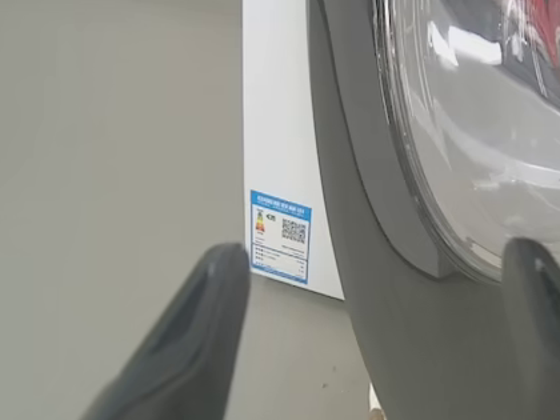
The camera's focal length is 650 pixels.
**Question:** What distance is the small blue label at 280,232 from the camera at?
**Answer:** About 66.0 cm

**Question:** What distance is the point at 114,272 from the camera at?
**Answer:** About 74.2 cm

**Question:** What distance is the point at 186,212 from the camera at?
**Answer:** About 81.8 cm

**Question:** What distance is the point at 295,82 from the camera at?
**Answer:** About 54.4 cm

